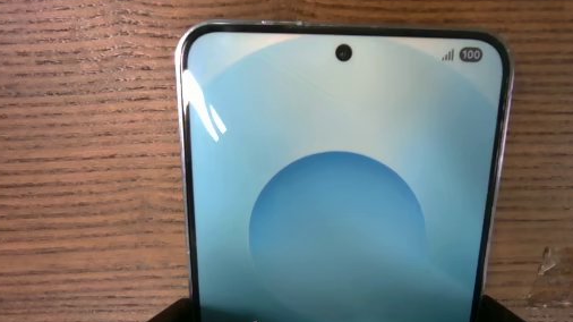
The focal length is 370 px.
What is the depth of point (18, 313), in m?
0.097
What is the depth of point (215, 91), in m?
0.073
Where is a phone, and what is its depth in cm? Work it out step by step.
Pixel: (345, 118)
Endpoints: (186, 206), (493, 206)
Apparent span = 493 - 186 = 307 px
Actual span ≈ 6.6 cm
Distance from the camera = focal length · actual span / apparent span = 370 · 6.6 / 307 = 8.0 cm
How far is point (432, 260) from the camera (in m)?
0.081
